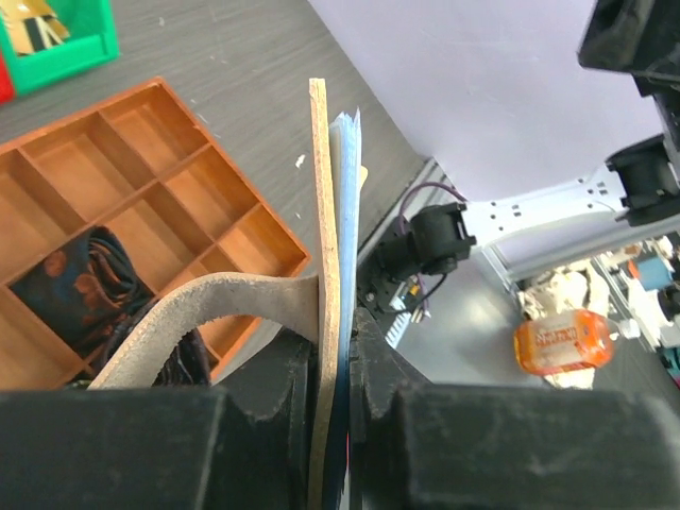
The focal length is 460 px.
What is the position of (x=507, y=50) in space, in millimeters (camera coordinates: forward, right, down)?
(738, 269, -329)

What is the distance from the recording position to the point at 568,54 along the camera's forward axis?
704mm

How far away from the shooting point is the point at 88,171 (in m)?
0.445

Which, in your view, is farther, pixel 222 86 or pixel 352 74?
pixel 352 74

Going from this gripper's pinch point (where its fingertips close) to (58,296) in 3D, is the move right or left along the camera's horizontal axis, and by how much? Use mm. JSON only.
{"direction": "left", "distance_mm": 210}

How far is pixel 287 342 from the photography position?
0.108 metres

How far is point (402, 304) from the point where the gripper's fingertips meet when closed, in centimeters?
55.9

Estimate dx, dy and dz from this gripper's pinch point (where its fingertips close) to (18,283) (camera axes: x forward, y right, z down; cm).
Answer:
(19.9, -24.4, 0.3)

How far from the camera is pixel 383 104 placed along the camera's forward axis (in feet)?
2.852

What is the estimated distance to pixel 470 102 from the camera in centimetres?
81.1

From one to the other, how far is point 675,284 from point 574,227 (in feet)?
2.181

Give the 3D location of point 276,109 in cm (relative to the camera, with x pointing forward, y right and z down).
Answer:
(66.3, -9.2, -20.9)

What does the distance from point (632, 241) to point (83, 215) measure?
0.850 metres

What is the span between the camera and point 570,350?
2.606ft

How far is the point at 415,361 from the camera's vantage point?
67.7 centimetres

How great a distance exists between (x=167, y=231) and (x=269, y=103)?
0.896 feet

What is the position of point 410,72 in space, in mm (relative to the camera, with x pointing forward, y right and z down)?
(825, 126, -327)

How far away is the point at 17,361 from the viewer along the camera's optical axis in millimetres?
355

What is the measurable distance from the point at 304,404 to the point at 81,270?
315 mm

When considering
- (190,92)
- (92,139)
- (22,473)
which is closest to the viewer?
(22,473)

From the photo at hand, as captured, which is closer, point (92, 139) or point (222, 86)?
point (92, 139)

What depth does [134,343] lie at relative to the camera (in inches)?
4.13

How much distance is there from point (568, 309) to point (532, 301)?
6.8cm

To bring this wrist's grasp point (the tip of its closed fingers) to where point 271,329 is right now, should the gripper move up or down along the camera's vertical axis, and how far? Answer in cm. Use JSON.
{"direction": "down", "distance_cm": 6.8}

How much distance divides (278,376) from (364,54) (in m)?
0.851

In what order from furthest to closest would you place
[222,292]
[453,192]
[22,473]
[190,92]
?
[453,192], [190,92], [222,292], [22,473]

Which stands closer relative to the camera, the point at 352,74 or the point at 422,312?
the point at 422,312
